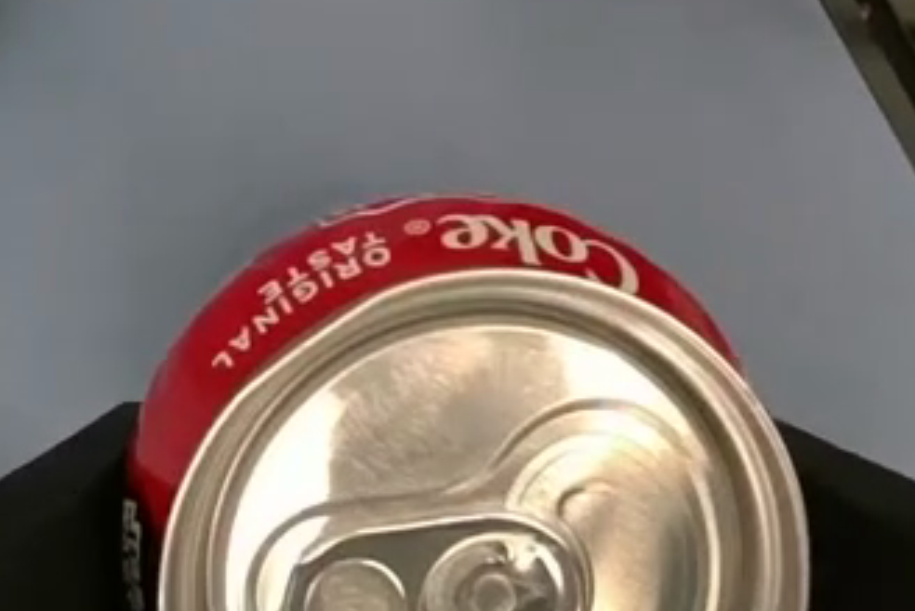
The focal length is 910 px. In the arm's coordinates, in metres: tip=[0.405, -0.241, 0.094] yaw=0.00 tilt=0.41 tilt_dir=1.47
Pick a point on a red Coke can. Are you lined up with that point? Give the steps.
Red Coke can: at (472, 534)
Spot straight below the gripper: (437, 448)
Offset right in the image ~ -0.003 m
Offset up in the image ~ -0.002 m
Image right, in the arm's axes = (cos(yaw), sin(yaw)) = (cos(0.00), sin(0.00)) = (1.000, 0.000)
Image up, in the arm's axes = (-sin(yaw), cos(yaw)) = (0.000, 1.000)
Move = offset right * image right + offset up * image up = -0.003 * (1.000, 0.000) + (-0.002) * (0.000, 1.000) = (-0.003, -0.002) m
New position = tip + move = (0.405, -0.241) + (-0.003, -0.002) = (0.402, -0.243) m
Distance to move = sqrt((-0.003)**2 + (-0.002)**2) = 0.004 m
Lined up (within 0.02 m)? 0.004 < 0.02, so yes
